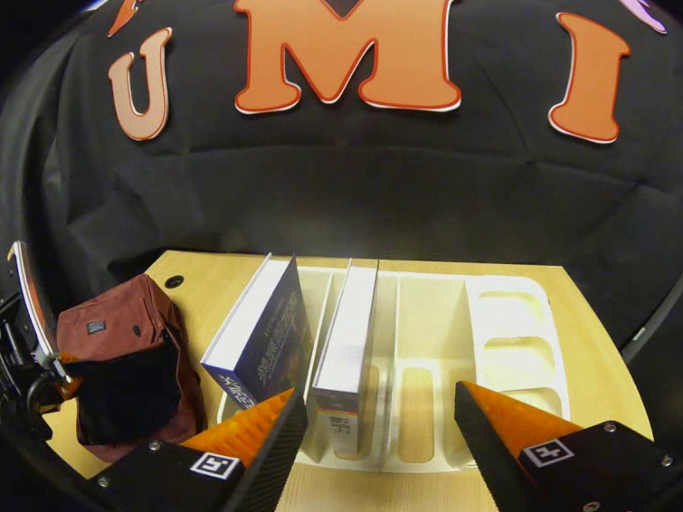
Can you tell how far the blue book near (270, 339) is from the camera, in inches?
9.2in
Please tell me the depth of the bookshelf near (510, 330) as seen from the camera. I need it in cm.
25.0cm
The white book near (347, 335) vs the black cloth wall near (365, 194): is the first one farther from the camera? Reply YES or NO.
NO
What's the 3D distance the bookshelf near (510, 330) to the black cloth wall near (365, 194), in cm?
35.0cm
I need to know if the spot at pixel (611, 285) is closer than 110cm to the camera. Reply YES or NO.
YES
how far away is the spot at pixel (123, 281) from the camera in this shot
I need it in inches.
26.0in
